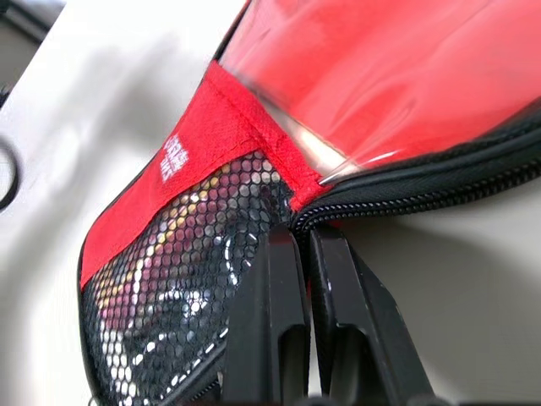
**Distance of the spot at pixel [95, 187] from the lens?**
approximately 28.2 centimetres

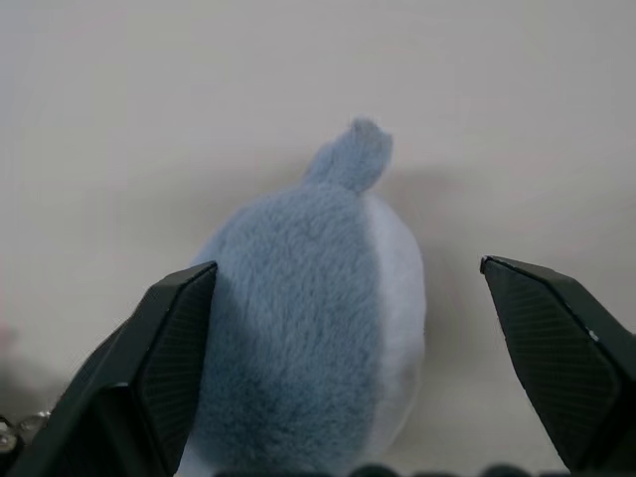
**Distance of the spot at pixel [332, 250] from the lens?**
approximately 8.8 centimetres

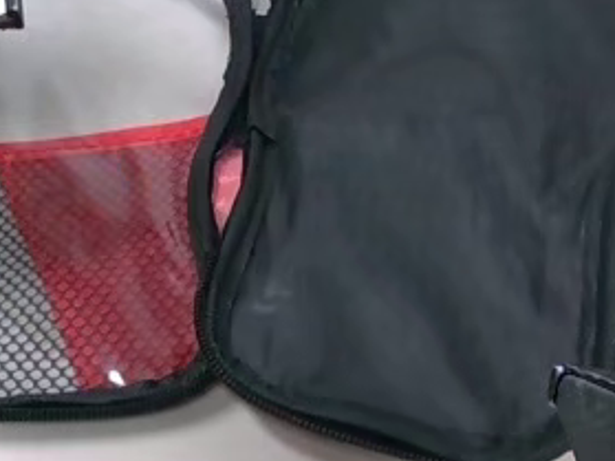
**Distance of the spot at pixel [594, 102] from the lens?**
approximately 28.1 centimetres

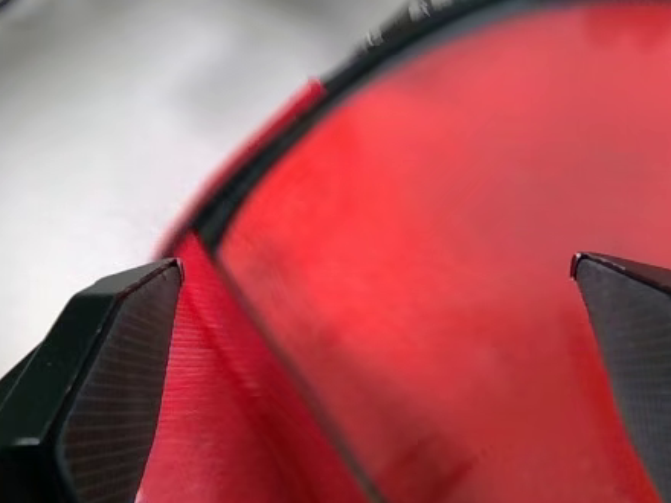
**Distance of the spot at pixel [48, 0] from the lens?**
approximately 24.5 centimetres

